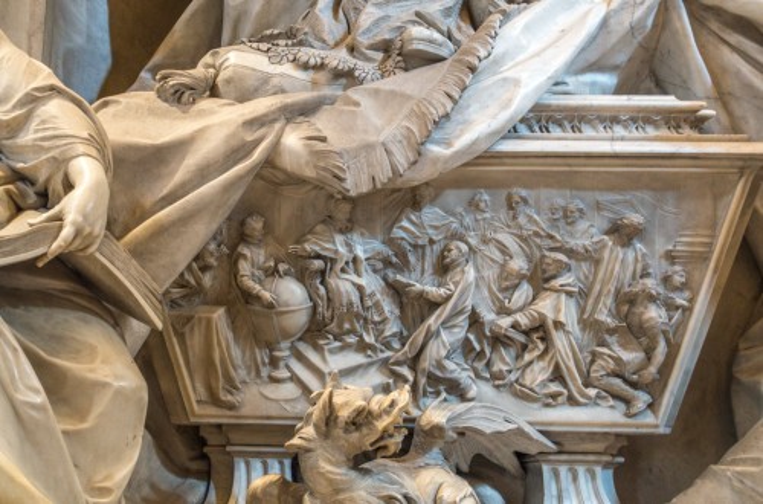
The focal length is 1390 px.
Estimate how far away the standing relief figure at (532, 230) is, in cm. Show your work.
Endpoints: (507, 192), (548, 246)
Real span: about 17.3 cm
Span in pixels = sqrt((548 - 507)^2 + (246 - 192)^2) = 68 px
Distance = focal length * real span / span in pixels = 1390 * 17.3 / 68 = 353.6 cm
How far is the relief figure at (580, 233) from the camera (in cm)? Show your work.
Endpoints: (574, 199), (588, 287)
Real span: about 22.9 cm
Span in pixels = sqrt((588 - 574)^2 + (287 - 199)^2) = 89 px
Distance = focal length * real span / span in pixels = 1390 * 22.9 / 89 = 357.7 cm
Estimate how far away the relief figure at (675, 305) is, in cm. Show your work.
Endpoints: (677, 265), (672, 337)
Real span: about 18.4 cm
Span in pixels = sqrt((677 - 672)^2 + (337 - 265)^2) = 72 px
Distance = focal length * real span / span in pixels = 1390 * 18.4 / 72 = 355.2 cm
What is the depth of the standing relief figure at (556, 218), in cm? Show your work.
Endpoints: (558, 197), (558, 234)
Real span: about 9.3 cm
Span in pixels = 234 - 197 = 37 px
Distance = focal length * real span / span in pixels = 1390 * 9.3 / 37 = 349.4 cm
